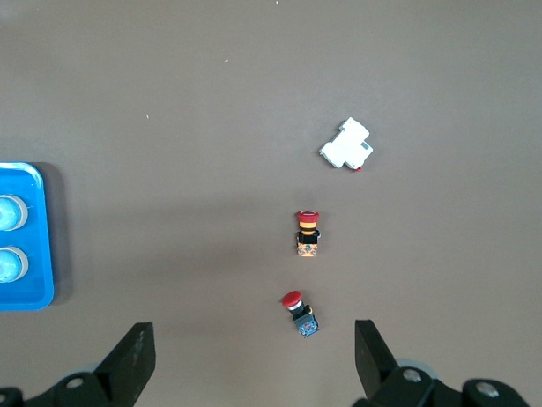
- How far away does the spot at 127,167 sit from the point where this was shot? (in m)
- 0.606 meters
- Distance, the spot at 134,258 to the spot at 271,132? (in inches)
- 13.4 inches
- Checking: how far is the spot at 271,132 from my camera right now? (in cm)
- 59.3 centimeters
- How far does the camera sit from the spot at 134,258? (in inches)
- 24.7 inches
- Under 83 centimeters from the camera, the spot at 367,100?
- Yes
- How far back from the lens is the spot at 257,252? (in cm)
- 62.2 centimeters
